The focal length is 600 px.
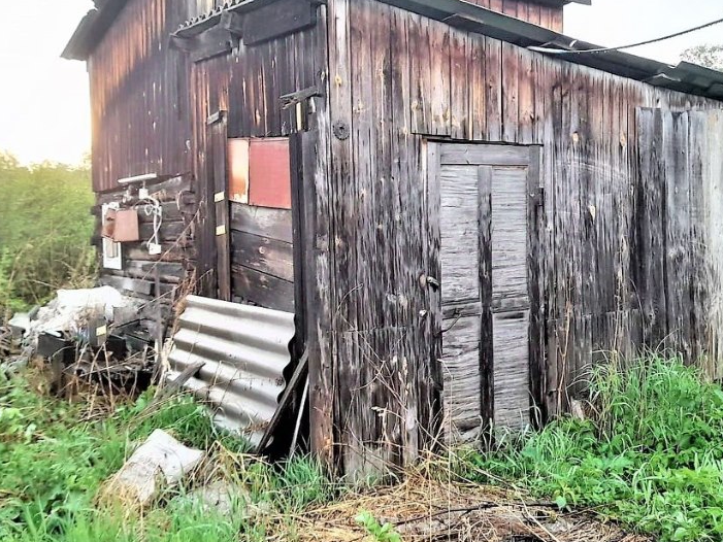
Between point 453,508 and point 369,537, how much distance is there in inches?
23.2

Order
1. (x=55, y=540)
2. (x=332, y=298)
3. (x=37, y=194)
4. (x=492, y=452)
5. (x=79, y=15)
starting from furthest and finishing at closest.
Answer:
(x=37, y=194) > (x=79, y=15) > (x=492, y=452) > (x=332, y=298) > (x=55, y=540)

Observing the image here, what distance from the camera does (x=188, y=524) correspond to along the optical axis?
3119 mm

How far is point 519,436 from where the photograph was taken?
16.4 feet

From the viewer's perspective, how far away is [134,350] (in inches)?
291

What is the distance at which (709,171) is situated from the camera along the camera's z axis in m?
6.45

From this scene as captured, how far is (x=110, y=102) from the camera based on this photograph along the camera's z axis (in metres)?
9.86

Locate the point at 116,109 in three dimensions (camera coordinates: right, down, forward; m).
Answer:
(-3.96, -2.61, 9.54)

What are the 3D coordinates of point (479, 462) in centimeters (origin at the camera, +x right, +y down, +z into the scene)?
(89, 145, 458)

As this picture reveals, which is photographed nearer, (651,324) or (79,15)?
(651,324)

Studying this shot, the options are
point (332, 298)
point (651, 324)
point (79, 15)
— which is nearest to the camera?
point (332, 298)

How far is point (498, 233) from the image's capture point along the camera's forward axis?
4.90 m

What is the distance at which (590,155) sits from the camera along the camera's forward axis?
17.9 feet

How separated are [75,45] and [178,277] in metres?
6.41

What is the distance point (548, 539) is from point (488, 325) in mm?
1832

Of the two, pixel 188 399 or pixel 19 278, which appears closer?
pixel 188 399

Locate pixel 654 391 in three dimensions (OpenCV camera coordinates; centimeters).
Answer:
(257, 105, 529)

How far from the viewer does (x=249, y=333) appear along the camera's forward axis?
16.1 ft

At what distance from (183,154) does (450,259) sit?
3756mm

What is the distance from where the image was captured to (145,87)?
8.19 metres

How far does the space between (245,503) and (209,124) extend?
350cm

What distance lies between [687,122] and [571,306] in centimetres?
255

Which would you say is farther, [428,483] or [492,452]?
[492,452]
